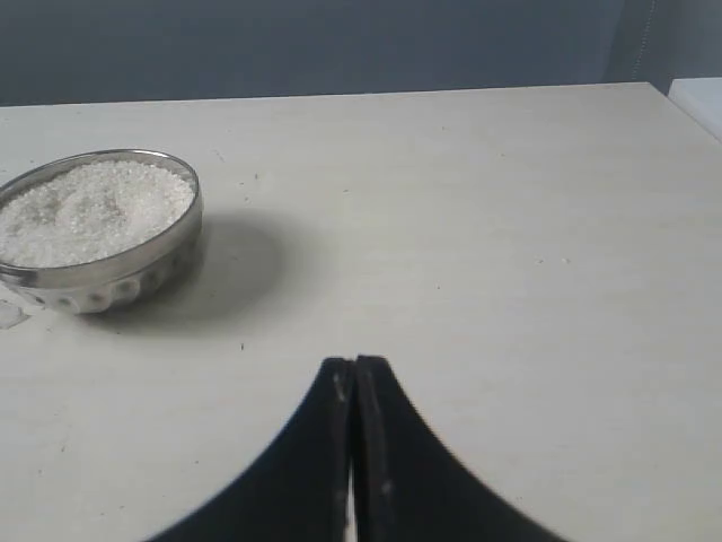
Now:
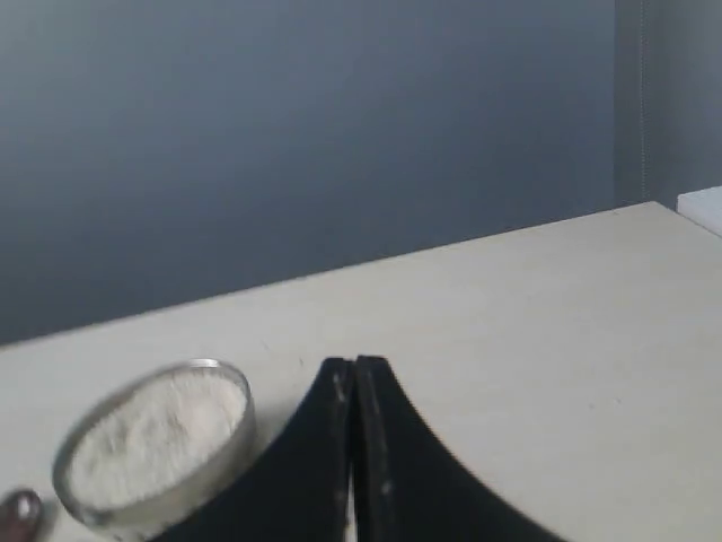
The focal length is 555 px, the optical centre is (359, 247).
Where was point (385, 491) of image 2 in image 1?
on the gripper
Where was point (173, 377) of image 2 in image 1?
[115, 163]
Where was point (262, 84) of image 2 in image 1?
out of view
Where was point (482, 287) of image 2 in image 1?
[457, 136]
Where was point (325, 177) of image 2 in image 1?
out of view
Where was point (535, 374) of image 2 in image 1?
[493, 224]
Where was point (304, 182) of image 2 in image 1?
out of view
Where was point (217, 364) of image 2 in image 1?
[166, 158]
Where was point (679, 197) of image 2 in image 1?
[674, 81]
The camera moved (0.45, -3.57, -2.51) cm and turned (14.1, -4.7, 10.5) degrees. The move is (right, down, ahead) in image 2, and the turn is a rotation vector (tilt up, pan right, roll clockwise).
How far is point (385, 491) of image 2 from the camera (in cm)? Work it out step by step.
In image 1: it moves with the camera, so can't triangulate
Estimated depth ≈ 7.0 cm
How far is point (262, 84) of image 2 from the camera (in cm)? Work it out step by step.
In image 1: out of view, so can't triangulate
Estimated depth ≈ 83.3 cm
